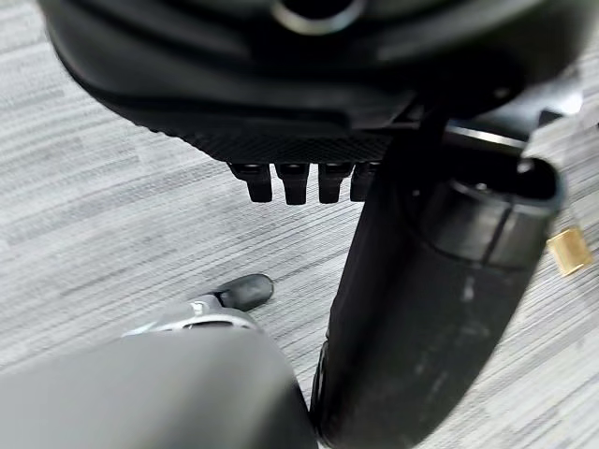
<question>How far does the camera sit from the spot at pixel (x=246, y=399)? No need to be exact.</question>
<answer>~94 millimetres</answer>
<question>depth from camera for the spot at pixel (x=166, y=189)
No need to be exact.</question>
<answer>~585 millimetres</answer>
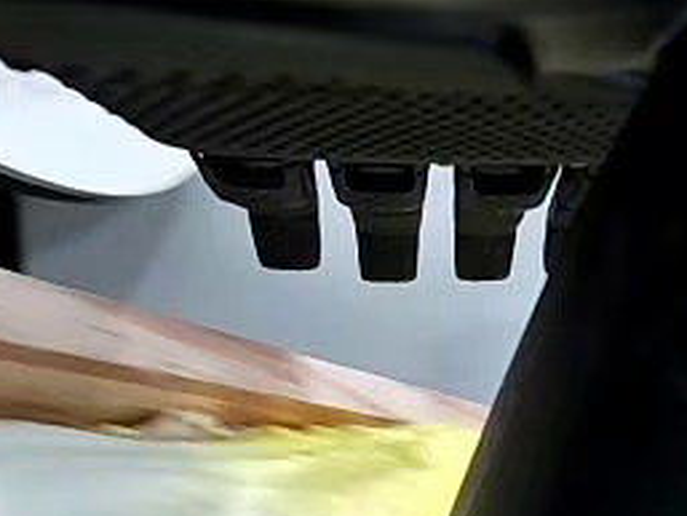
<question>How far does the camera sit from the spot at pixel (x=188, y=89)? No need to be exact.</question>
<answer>~74 millimetres</answer>
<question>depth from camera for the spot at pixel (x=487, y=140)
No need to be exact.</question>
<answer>~81 millimetres</answer>
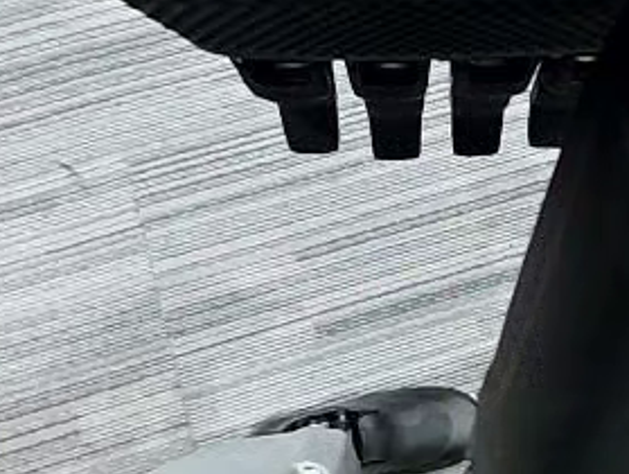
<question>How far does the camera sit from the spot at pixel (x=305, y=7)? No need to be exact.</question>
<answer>~76 millimetres</answer>
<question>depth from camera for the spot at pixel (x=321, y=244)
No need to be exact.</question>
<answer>~613 millimetres</answer>
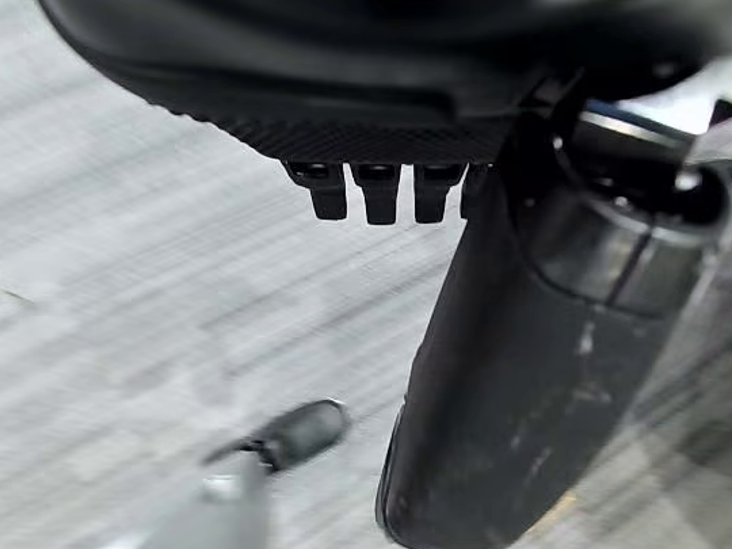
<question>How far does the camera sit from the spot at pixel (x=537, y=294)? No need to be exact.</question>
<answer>~55 millimetres</answer>
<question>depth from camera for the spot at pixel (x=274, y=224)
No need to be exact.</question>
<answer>~607 millimetres</answer>
